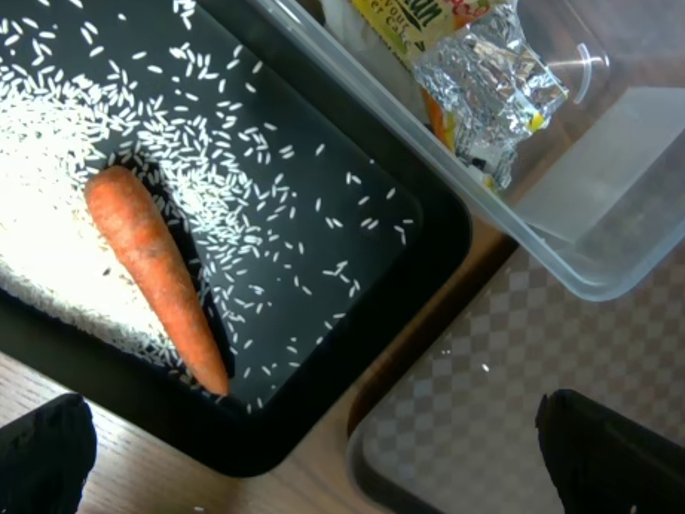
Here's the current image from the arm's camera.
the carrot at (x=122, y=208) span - 13.3 cm
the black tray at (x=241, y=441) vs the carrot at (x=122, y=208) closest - the carrot
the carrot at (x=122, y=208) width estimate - 2.4 cm
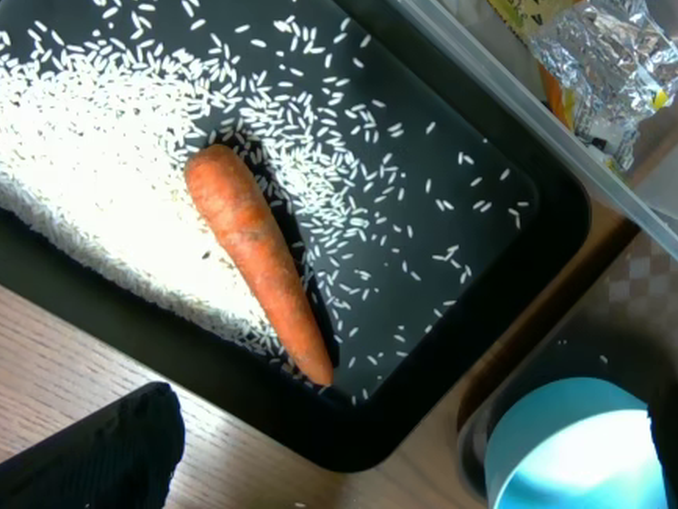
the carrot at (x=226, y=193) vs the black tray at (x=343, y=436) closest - the carrot
